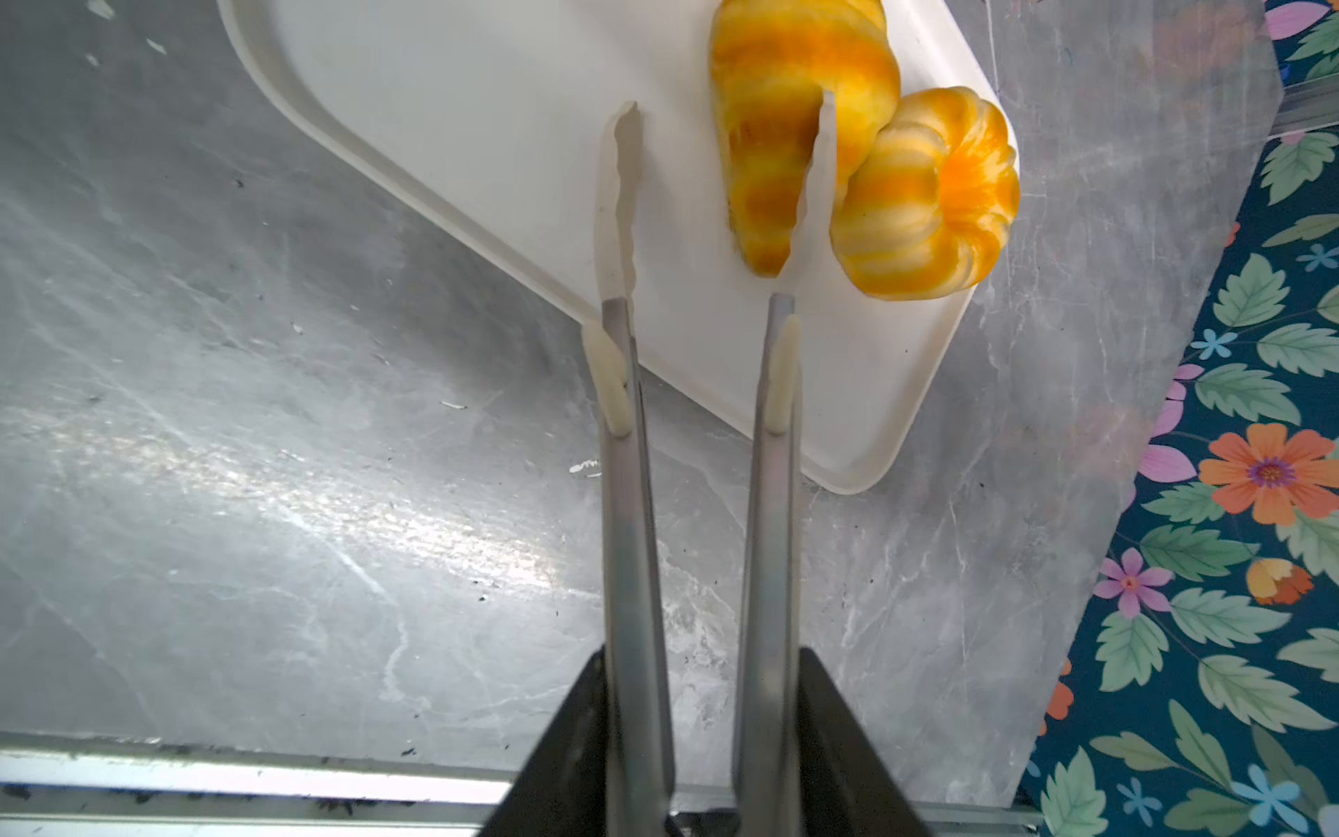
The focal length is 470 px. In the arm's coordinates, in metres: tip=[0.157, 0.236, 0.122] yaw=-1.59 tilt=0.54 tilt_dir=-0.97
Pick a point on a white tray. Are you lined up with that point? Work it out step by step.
White tray: pixel (462, 97)
Going straight down, the gripper lands at: (696, 673)
Offset right in the picture ≈ -0.033 m
Offset up in the picture ≈ 0.133 m
Picture right, in the arm's axes = (cos(yaw), sin(yaw)) = (cos(-1.59), sin(-1.59)) = (-0.019, -1.000)
Picture up, in the arm's axes = (-sin(yaw), cos(yaw)) = (1.000, -0.019)
Move = offset right * picture right + offset up * picture up = -0.033 * (-0.019, -1.000) + 0.133 * (1.000, -0.019) = (0.134, 0.030) m
Target = tip + move = (0.157, 0.236) + (0.134, 0.030) = (0.291, 0.266) m
Length of the move = sqrt(0.134^2 + 0.030^2) = 0.137 m
Lined up (within 0.02 m)? 0.137 >= 0.02, so no
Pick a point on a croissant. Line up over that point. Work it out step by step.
Croissant: pixel (923, 219)
Going straight down, the gripper lands at: (696, 673)
Offset right in the picture ≈ 0.139 m
Offset up in the picture ≈ 0.105 m
Picture right, in the arm's axes = (cos(yaw), sin(yaw)) = (cos(-1.59), sin(-1.59)) = (-0.019, -1.000)
Picture up, in the arm's axes = (-sin(yaw), cos(yaw)) = (1.000, -0.019)
Move = offset right * picture right + offset up * picture up = 0.139 * (-0.019, -1.000) + 0.105 * (1.000, -0.019) = (0.102, -0.141) m
Target = tip + move = (0.157, 0.236) + (0.102, -0.141) = (0.259, 0.095) m
Length of the move = sqrt(0.102^2 + (-0.141)^2) = 0.174 m
Lined up before moving (within 0.02 m)? 0.174 >= 0.02, so no
